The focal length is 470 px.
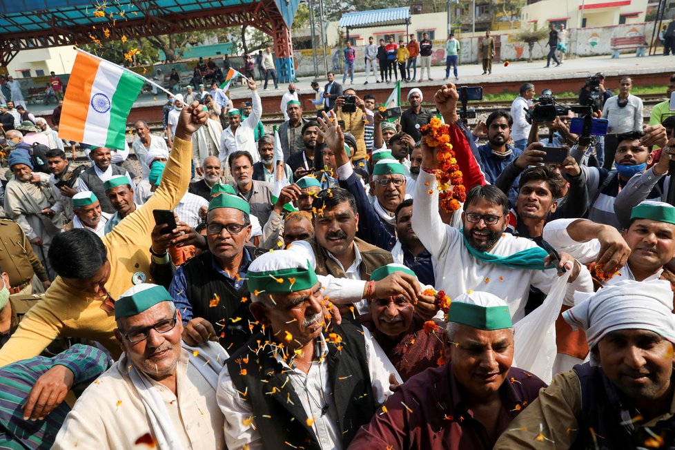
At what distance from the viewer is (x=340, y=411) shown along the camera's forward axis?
2361 mm

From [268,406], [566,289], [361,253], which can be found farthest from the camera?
[361,253]

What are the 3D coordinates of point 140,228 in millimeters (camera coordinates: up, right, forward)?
(-30, -1558, 3736)

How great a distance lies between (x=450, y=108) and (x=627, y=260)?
161 centimetres

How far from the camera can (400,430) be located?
85.3 inches

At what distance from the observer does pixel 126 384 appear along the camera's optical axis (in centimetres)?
236

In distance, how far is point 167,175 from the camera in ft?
12.9

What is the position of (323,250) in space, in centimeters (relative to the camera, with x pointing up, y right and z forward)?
(-20, -11, 356)

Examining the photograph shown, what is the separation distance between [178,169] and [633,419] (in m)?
3.48

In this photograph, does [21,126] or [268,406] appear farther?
[21,126]

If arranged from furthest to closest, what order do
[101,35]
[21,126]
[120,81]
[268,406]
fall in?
[101,35] > [21,126] > [120,81] > [268,406]

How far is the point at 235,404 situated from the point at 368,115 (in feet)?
29.3

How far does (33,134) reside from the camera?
11781mm

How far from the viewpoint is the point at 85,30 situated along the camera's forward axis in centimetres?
2312

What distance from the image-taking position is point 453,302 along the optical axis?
2.33 metres

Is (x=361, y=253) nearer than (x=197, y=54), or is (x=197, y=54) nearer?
(x=361, y=253)

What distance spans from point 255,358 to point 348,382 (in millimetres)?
490

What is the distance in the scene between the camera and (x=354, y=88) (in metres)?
20.4

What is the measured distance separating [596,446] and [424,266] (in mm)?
1859

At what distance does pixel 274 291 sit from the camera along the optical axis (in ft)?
7.89

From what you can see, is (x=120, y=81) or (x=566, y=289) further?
(x=120, y=81)

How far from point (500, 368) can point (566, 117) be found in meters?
4.25

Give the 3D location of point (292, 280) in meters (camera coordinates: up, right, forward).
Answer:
(-0.28, -0.23, 2.39)
